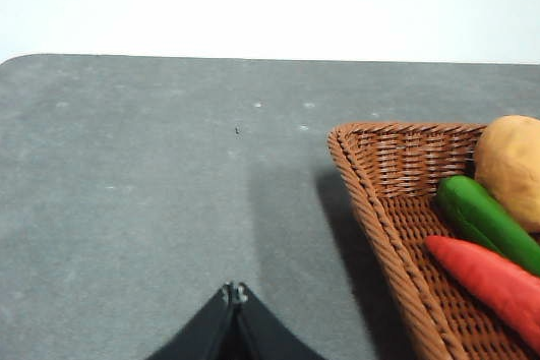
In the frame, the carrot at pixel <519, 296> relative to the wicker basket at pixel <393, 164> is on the right.
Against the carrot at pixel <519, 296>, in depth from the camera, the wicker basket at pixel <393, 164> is farther.
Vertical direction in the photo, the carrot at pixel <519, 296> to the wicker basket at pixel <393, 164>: up.
